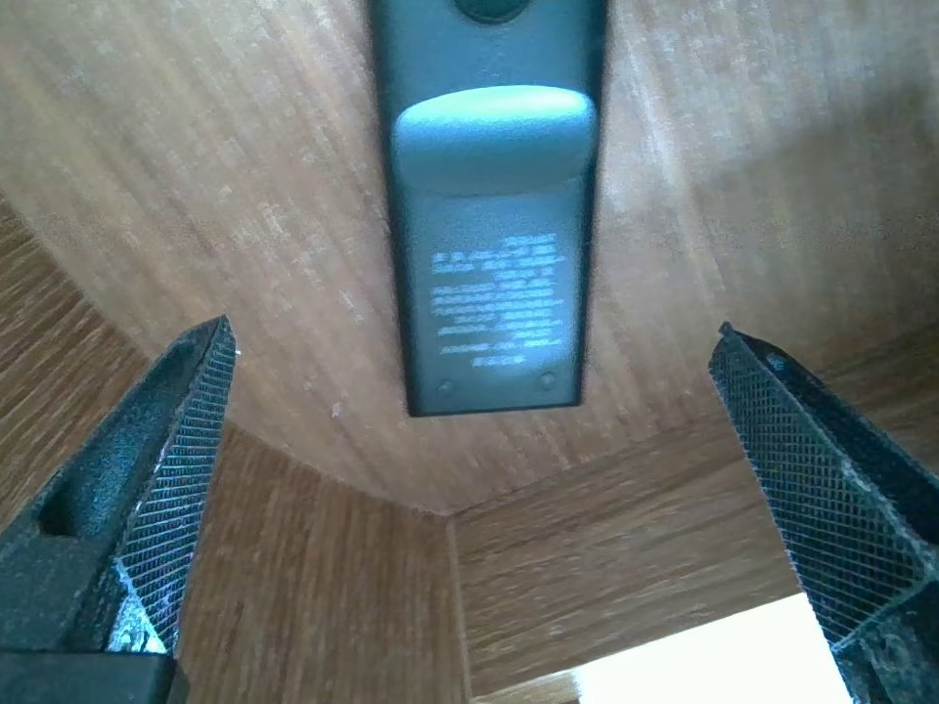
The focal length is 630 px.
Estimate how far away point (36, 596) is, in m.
0.062
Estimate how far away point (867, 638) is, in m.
0.074
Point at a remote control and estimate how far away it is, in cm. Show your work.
Pixel: (493, 245)
Endpoints: (389, 208), (593, 208)
Size in the image = 593 - 389 = 204 px
Actual size ~ 5.0 cm
Distance from the camera = focal length * actual size / size in the image = 630 * 5.0 / 204 = 15.4 cm
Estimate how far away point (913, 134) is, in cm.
15.4
